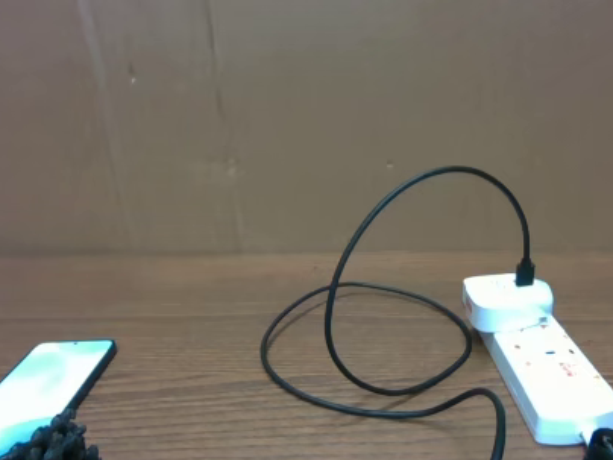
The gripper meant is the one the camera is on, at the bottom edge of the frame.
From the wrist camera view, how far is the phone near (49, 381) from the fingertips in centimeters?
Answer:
39.5
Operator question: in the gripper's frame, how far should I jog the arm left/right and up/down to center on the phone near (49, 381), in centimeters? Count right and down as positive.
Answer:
[-24.5, 17.8]
